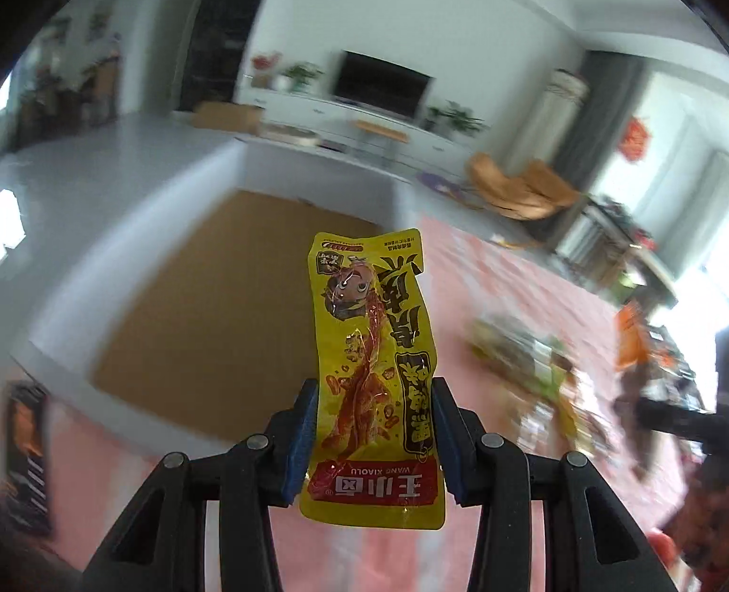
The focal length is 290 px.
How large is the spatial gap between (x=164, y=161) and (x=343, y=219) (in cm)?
196.9

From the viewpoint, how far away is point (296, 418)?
0.284ft

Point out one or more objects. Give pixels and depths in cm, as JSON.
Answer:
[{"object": "open white box", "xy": [160, 222], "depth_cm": 31.1}, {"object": "long yellow snack packet", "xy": [370, 346], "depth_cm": 11.9}, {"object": "TV cabinet", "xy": [360, 113], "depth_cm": 237.7}, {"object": "brown cardboard floor", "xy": [204, 317], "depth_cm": 30.2}]

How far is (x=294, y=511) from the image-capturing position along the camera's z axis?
202 mm

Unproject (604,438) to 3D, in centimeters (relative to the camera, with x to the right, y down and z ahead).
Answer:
(43.9, 25.5, 35.2)

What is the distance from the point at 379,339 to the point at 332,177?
457mm

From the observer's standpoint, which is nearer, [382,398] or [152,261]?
[382,398]

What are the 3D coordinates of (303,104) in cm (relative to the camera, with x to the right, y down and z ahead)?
(-59.2, -183.9, 234.0)

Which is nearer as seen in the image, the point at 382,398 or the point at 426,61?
the point at 382,398

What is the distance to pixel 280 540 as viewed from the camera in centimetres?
17.8

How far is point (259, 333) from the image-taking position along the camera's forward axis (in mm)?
311

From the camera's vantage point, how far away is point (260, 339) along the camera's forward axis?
0.308 m

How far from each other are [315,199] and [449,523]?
1.807ft

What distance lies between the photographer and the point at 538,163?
2108 millimetres

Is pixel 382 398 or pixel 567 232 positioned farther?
pixel 567 232

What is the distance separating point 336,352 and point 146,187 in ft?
6.416

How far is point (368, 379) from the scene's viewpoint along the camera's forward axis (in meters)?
0.111

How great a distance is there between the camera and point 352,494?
0.288ft
